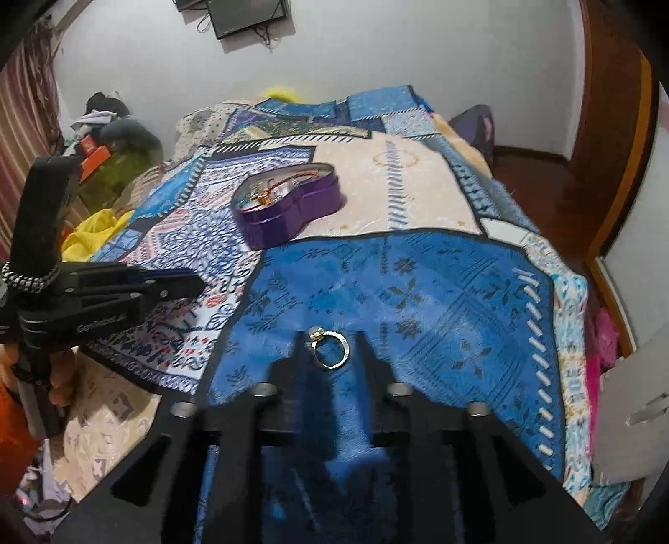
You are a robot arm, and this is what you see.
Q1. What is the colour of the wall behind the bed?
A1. White.

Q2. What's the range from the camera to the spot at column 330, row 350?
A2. 12.8 cm

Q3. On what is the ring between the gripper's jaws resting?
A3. The patchwork bedspread.

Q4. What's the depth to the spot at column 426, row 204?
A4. 19.7 cm

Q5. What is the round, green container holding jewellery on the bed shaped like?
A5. It is heart-shaped and purple, not round and green.

